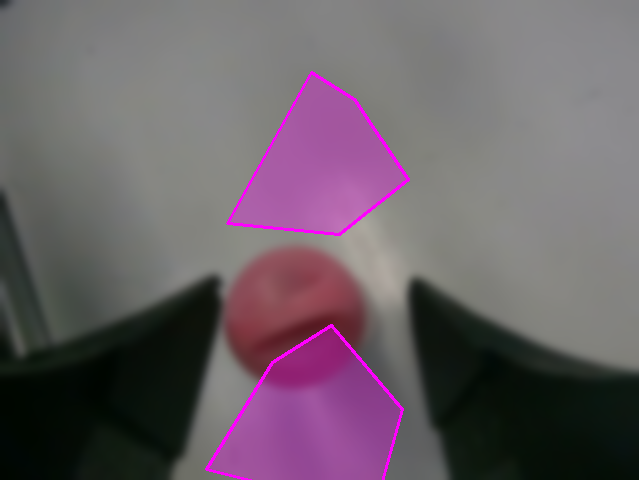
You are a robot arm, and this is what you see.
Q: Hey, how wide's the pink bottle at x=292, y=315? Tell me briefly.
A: The estimated width of the pink bottle at x=292, y=315 is 1.6 inches.
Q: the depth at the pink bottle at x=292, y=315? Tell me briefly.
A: The pink bottle at x=292, y=315 sits 4.1 inches from the camera.
